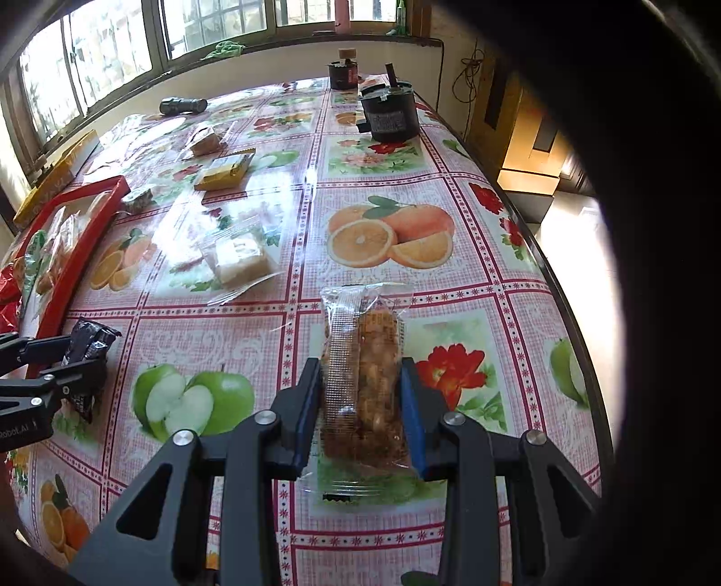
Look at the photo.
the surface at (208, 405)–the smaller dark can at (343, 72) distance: 563 mm
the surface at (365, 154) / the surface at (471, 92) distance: 1268 mm
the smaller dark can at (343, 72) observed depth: 401 mm
